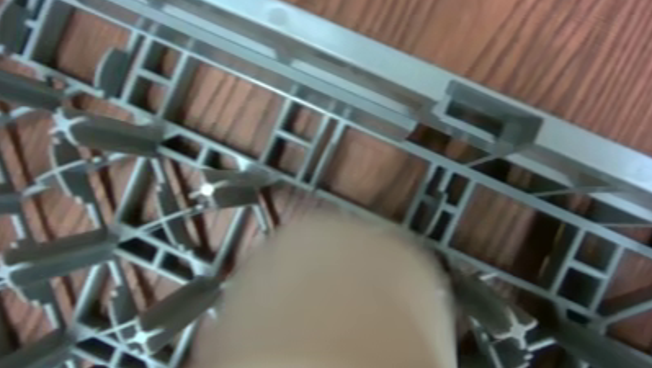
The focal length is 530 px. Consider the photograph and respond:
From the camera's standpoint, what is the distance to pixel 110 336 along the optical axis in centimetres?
24.9

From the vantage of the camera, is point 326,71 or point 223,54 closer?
point 326,71

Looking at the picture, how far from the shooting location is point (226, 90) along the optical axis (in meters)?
0.255

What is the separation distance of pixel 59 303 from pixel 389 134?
0.583ft

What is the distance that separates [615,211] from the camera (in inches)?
9.28

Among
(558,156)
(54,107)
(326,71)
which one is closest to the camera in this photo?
(558,156)

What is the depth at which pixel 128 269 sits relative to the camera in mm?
252

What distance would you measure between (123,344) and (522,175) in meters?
0.204

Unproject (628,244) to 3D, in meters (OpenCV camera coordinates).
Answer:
(0.135, 0.027, 0.243)

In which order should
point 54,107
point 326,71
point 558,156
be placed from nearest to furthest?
point 558,156 → point 326,71 → point 54,107

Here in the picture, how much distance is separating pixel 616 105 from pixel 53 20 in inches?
10.55

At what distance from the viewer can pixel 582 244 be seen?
9.85 inches

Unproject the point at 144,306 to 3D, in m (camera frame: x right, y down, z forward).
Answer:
(-0.089, 0.060, 0.252)

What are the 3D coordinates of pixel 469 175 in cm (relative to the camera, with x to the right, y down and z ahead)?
(6.6, -0.4, 24.8)

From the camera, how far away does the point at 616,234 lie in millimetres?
243

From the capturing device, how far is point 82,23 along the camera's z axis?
25.5 centimetres

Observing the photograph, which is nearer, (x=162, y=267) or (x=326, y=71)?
(x=326, y=71)

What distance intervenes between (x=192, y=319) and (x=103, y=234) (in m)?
0.065

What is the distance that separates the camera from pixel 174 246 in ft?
0.820

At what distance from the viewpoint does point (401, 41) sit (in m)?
0.254

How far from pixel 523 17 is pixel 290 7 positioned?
5.36 inches

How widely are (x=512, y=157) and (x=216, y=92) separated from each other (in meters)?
0.138

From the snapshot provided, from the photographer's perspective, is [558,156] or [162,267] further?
[162,267]
